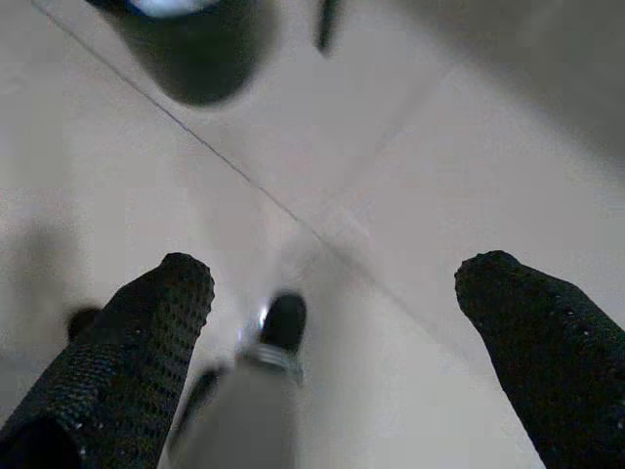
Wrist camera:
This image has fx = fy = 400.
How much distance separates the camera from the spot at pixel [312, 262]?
0.628 m
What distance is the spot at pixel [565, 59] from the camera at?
0.888 m
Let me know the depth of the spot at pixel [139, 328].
0.069 m
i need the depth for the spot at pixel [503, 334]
0.084 m
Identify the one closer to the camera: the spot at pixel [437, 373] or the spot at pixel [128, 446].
the spot at pixel [128, 446]
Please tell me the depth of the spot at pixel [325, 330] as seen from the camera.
0.610 m
